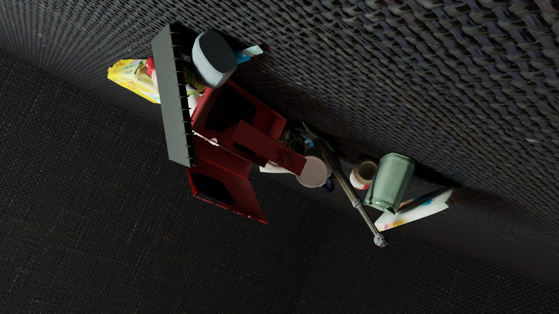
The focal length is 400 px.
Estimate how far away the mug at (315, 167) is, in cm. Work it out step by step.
Opposite edges: (314, 146), (314, 188)
Actual span ≈ 10.1 cm
Span in pixels = 188 − 146 = 42 px
Depth = focal length × actual span ÷ span in pixels = 400 × 10.1 ÷ 42 = 96.2 cm
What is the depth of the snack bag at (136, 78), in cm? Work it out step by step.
Opposite edges: (107, 71), (159, 99)
Actual span ≈ 15.3 cm
Span in pixels = √((159 − 107)² + (99 − 71)²) = 59 px
Depth = focal length × actual span ÷ span in pixels = 400 × 15.3 ÷ 59 = 103.7 cm
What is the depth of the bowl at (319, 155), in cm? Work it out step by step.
Opposite edges: (305, 151), (333, 175)
Actual span ≈ 9.9 cm
Span in pixels = √((333 − 305)² + (175 − 151)²) = 37 px
Depth = focal length × actual span ÷ span in pixels = 400 × 9.9 ÷ 37 = 107.0 cm
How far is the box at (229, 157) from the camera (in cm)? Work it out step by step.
Opposite edges: (242, 88), (220, 207)
Actual span ≈ 25.8 cm
Span in pixels = √((242 − 220)² + (207 − 88)²) = 121 px
Depth = focal length × actual span ÷ span in pixels = 400 × 25.8 ÷ 121 = 85.3 cm
